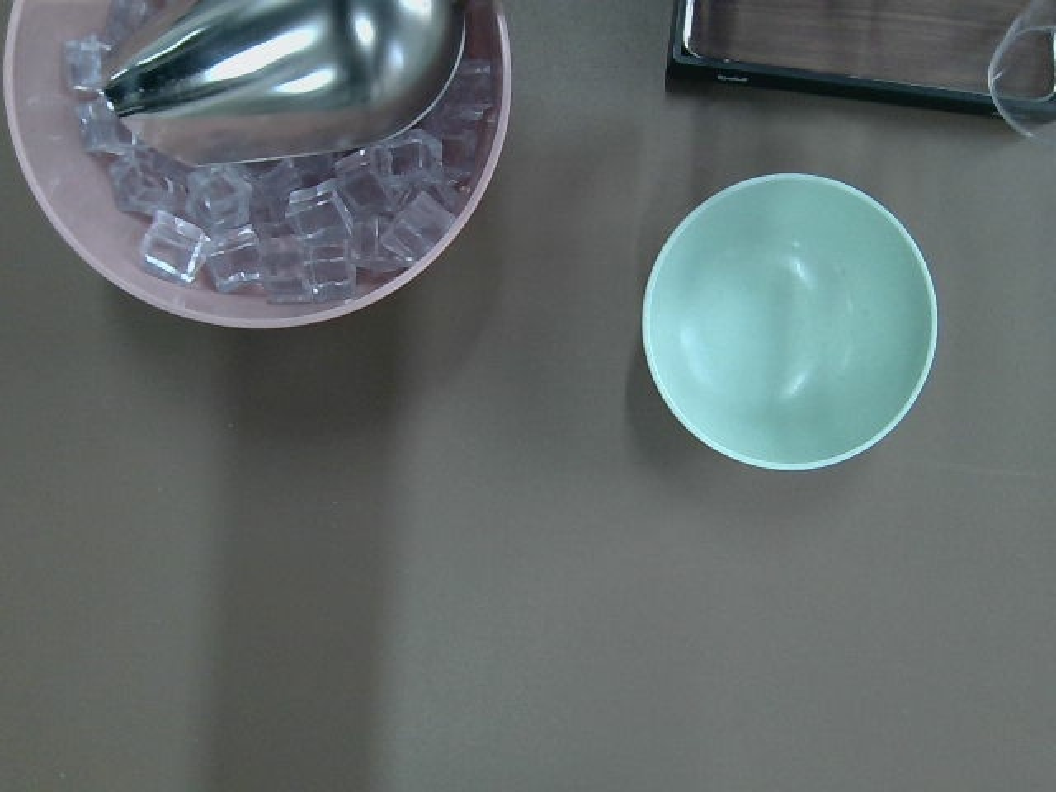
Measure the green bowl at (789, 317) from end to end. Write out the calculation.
Real span ~ 13.7 cm
Edges: (790, 174), (790, 469)
Apparent span = 469 - 174 = 295 px
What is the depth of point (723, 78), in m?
0.399
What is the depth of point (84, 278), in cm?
39.3
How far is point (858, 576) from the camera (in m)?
0.407
